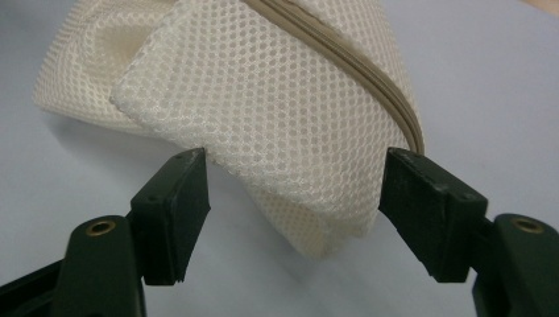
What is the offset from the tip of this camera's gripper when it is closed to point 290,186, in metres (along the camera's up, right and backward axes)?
(-0.004, -0.005, 0.011)

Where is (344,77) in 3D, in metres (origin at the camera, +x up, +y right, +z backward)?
(0.031, 0.025, -0.109)

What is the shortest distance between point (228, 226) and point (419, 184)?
0.387 feet

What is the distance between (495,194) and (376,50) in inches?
5.01

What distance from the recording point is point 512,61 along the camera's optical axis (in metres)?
0.228

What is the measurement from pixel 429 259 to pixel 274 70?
7.6cm

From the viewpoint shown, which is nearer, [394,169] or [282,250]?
[394,169]

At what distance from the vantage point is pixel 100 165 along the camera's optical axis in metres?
0.190

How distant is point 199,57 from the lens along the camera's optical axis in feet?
0.331

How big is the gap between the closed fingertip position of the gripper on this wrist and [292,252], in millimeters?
67

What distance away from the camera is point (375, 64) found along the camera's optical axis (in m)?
0.114

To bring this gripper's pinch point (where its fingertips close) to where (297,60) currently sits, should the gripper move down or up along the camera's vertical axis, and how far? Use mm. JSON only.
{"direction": "up", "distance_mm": 42}

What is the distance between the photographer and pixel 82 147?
0.198m

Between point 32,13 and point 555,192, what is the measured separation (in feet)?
1.447

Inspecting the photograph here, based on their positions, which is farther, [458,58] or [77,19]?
[458,58]

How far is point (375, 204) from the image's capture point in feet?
0.395

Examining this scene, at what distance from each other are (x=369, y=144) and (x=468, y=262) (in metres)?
0.058

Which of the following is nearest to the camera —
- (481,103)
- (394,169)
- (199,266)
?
(394,169)

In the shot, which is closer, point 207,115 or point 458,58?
point 207,115

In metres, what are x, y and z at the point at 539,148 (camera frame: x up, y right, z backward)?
(0.006, 0.173, -0.189)

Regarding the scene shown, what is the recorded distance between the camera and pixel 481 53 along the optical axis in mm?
234

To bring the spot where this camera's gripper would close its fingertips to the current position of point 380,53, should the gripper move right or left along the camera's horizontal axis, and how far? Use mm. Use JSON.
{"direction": "right", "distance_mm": 33}

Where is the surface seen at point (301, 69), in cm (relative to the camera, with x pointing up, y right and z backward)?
(3.2, 0.8, -10.4)

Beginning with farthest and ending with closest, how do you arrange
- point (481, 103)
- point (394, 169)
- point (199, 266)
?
point (481, 103) > point (199, 266) > point (394, 169)

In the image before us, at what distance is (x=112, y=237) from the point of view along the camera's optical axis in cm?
6.0

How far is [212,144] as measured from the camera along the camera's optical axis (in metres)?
0.100

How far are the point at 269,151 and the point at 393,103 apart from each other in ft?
0.189
